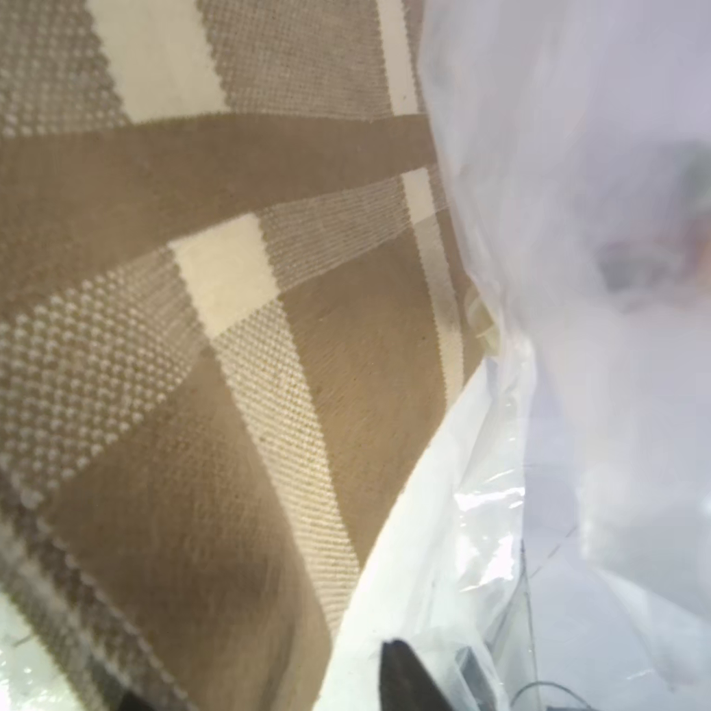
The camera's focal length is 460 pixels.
Operator: side-to-side offset of the scarf at [142, 355] from fingertips
Robot: 2.9 cm left
Operator: Distance the end effector must still advance to come level with the scarf at [142, 355]?
Robot: around 1.9 cm
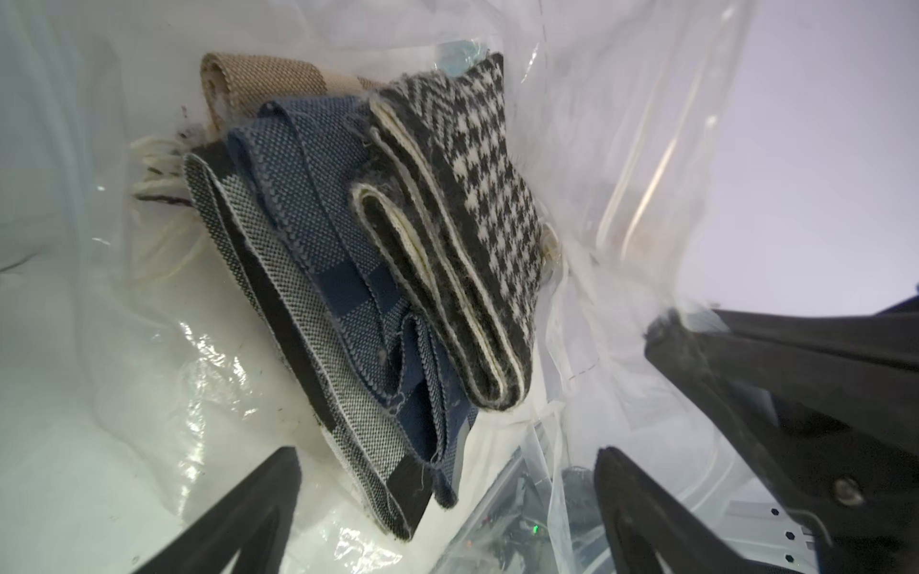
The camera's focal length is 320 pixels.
Operator: side-to-side offset of the scarf at [477, 214] from fingertips
Robot: 1.4 cm right
Operator: Distance the end effector must still advance to come level with the scarf at [477, 214]?
Robot: around 13.1 cm
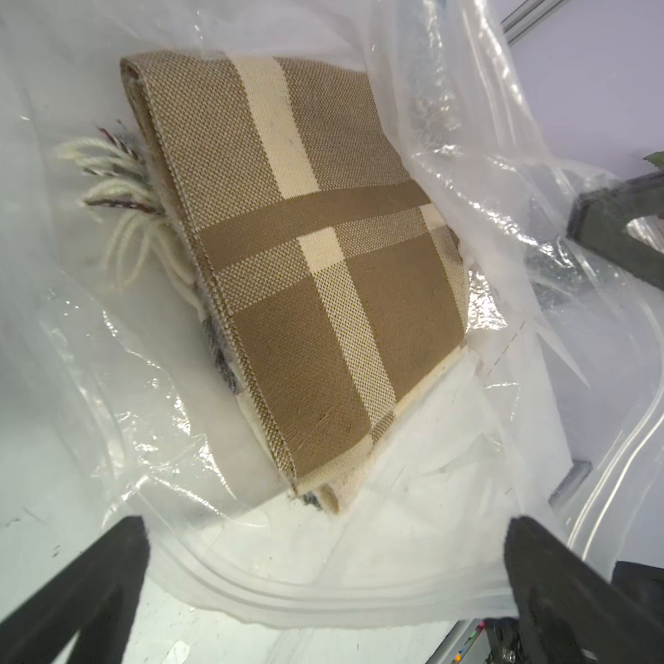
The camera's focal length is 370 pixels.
Operator: side-to-side offset of the folded tan plaid scarf at [297, 259] from fingertips
Robot: 2.1 cm left
Operator: Distance the end effector must still advance to come level with the folded tan plaid scarf at [297, 259]?
Robot: around 14.6 cm
